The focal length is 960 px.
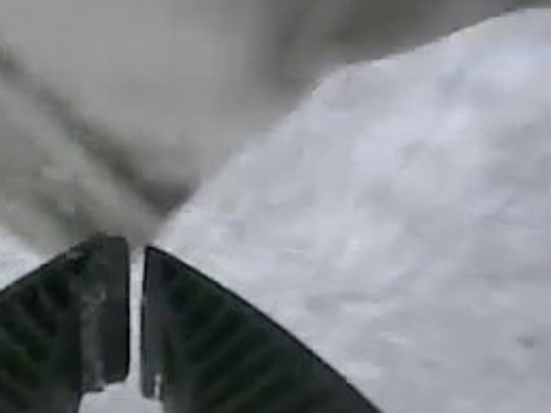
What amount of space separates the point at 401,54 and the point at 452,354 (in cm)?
8.2

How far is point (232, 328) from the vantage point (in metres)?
0.115

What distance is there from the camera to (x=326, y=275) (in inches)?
8.12

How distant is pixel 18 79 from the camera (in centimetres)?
16.2

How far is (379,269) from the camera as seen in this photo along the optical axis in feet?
0.670

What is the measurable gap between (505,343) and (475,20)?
0.279ft

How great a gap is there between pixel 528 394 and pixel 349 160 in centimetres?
8.2

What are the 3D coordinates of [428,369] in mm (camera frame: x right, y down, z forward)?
(34, 36, 226)

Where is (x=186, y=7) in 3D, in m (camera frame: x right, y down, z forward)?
(-0.014, -0.032, 0.153)

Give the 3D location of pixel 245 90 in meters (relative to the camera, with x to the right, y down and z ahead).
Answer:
(-0.005, -0.020, 0.168)

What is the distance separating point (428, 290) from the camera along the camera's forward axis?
208mm

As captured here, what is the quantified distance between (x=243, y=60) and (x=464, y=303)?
0.081 m

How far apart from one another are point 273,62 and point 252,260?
5.4 cm

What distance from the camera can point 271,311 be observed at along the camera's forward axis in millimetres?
215

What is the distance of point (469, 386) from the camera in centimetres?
23.0

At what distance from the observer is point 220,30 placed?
0.509 ft

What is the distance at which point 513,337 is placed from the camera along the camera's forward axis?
0.712ft
